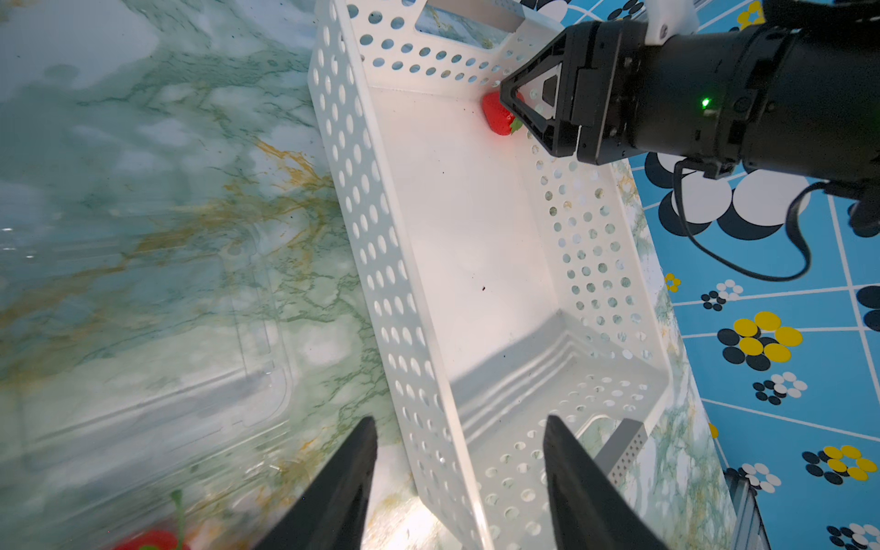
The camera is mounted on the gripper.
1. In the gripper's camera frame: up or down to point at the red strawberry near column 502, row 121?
up
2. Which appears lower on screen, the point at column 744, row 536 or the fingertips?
the point at column 744, row 536
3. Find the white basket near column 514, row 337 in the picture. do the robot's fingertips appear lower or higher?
lower
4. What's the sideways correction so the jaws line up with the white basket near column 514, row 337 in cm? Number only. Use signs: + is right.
5.3
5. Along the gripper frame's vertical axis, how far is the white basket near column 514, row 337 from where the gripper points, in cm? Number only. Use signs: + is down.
9.0
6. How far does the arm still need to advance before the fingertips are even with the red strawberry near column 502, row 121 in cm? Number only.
24.8
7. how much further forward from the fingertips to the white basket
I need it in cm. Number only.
14.9
